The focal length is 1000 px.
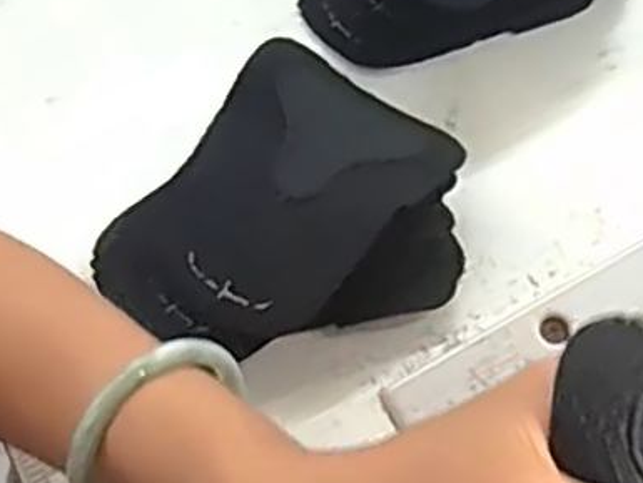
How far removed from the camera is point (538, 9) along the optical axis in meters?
0.51

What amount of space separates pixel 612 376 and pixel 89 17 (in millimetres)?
396

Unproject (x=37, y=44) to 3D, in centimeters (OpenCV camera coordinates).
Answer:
(-15.5, -10.7, 53.5)

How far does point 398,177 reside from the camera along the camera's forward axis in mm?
421

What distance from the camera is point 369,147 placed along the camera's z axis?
1.406 ft

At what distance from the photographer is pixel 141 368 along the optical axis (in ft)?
0.94

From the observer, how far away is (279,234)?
411 millimetres

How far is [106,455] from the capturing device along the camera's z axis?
0.28m

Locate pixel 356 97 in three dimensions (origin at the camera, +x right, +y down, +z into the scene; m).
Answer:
(0.015, -0.065, 0.446)

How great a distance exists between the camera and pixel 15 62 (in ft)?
1.76

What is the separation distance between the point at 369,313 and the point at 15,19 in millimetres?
260

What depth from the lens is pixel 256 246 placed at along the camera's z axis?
410mm

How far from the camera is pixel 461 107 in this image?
1.636ft

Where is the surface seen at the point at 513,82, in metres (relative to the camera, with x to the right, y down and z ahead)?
(0.097, -0.081, 0.509)
